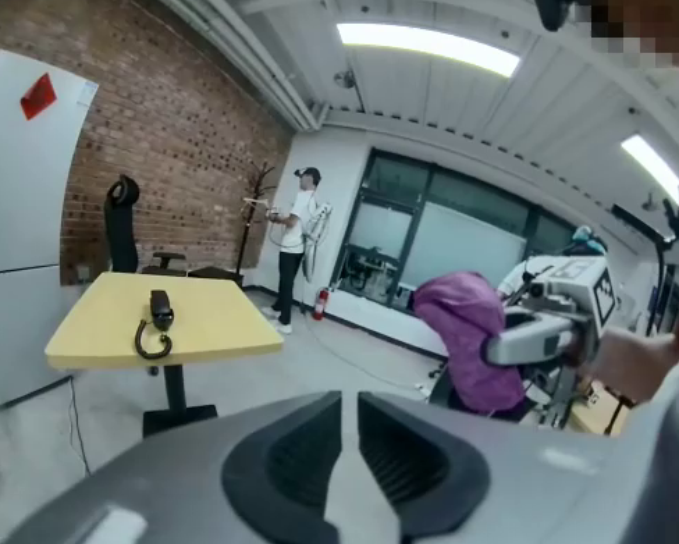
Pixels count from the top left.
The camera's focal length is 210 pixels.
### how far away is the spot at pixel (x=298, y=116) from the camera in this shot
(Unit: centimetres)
Depth: 234.3cm.

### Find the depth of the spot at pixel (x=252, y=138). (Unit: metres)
The camera is 2.177m from the spot at pixel (x=252, y=138).

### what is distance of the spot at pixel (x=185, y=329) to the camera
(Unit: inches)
About 18.8in.

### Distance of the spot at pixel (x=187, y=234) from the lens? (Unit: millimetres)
I'd estimate 1824mm.

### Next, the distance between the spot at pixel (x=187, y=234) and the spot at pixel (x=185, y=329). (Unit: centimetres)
181.2cm or so.

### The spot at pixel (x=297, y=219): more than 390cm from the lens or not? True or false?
false

